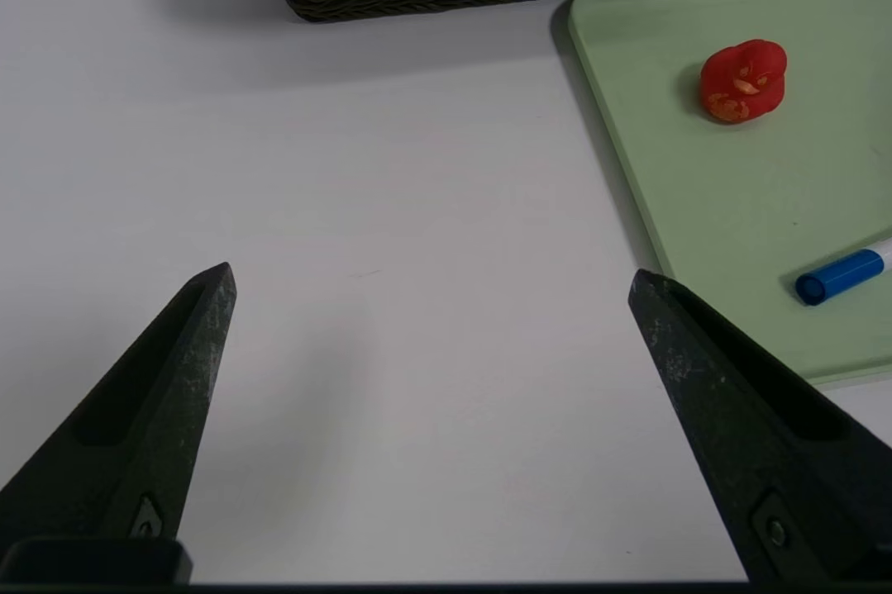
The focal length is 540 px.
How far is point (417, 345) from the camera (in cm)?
26.0
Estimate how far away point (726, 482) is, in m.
0.09
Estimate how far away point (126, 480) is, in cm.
7.0
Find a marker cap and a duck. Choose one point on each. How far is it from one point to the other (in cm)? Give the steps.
Marker cap: pixel (840, 277), depth ≈ 26.2 cm
Duck: pixel (742, 79), depth ≈ 28.7 cm
Gap across the image ≈ 11.3 cm
Depth gap = 28.7 − 26.2 = 2.5 cm
Distance = √(gap across the image² + depth gap²) = √(11.3² + 2.5²) = 11.6 cm
